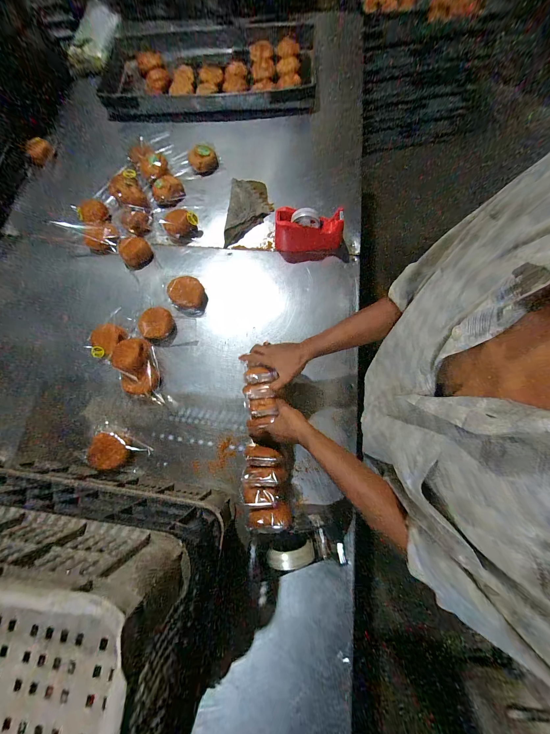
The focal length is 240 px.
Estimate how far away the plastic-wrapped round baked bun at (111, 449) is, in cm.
62.0
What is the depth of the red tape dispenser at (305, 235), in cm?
72.4
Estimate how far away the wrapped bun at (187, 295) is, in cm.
71.9
